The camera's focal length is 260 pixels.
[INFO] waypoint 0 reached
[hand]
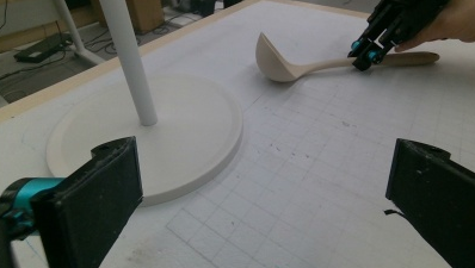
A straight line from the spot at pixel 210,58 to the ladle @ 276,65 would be 135 millimeters long.
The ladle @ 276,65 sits 340 millimeters from the camera.
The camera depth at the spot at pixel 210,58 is 430 millimeters.
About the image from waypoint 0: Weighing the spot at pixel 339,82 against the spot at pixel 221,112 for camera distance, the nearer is the spot at pixel 221,112.
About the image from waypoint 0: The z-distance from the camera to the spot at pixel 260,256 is 190 millimeters.
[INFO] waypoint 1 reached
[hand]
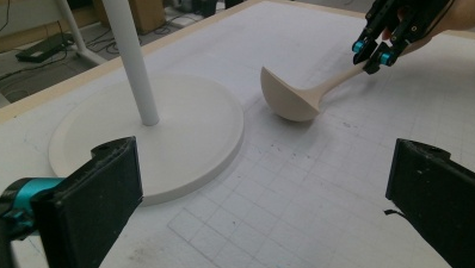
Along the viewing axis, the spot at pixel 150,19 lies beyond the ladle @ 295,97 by 1907 millimeters.
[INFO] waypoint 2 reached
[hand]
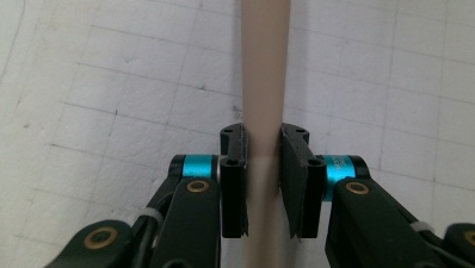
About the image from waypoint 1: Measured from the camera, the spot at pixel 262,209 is 220 millimeters away.
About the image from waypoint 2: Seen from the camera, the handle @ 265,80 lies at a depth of 91 millimeters.
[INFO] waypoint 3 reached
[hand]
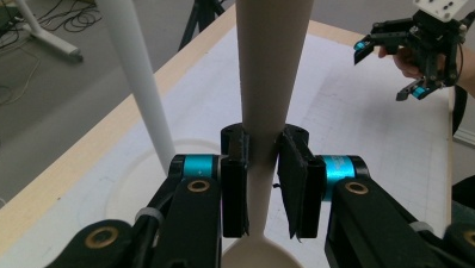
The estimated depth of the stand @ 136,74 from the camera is 174 millimeters.
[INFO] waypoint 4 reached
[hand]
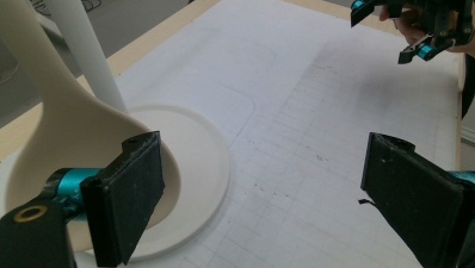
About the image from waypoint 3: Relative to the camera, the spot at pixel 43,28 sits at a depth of 1795 millimeters.
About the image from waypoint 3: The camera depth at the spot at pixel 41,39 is 1621 millimeters.
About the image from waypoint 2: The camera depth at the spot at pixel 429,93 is 118 millimeters.
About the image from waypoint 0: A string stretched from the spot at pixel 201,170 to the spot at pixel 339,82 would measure 249 millimeters.
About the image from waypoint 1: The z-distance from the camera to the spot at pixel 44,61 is 1841 millimeters.
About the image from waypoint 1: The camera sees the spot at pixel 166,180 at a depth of 229 millimeters.
